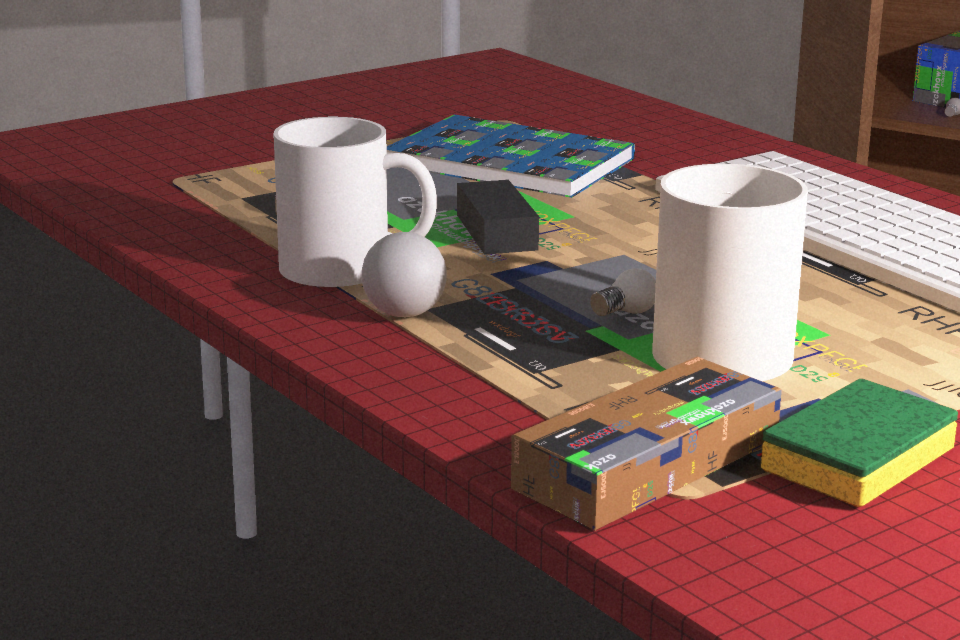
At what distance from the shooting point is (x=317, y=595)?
2.195 m

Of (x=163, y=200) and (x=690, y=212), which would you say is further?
(x=163, y=200)

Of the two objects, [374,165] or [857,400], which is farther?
[374,165]

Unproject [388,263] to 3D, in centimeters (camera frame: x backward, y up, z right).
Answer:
(-111.7, 3.7, -5.9)

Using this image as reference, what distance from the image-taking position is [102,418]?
266.8 centimetres

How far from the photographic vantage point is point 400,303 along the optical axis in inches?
44.17

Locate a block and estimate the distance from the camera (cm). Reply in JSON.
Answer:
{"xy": [497, 217], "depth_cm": 125.7}

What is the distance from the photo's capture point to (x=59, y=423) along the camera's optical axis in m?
2.651

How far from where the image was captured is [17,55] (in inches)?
139.79

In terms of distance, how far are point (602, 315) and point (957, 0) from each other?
1.471m

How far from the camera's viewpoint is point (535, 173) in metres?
1.395

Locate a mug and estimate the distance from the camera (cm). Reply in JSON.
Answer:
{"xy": [336, 197], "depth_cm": 117.4}

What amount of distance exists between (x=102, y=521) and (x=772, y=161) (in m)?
1.283

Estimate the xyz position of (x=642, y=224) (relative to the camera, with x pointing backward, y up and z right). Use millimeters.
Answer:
(-1325, 74, 125)

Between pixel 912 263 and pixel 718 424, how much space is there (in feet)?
1.090

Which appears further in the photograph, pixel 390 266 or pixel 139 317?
pixel 139 317

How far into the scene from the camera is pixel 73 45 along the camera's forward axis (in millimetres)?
3572

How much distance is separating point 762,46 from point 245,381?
2106 mm

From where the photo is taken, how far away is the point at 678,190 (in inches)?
42.61
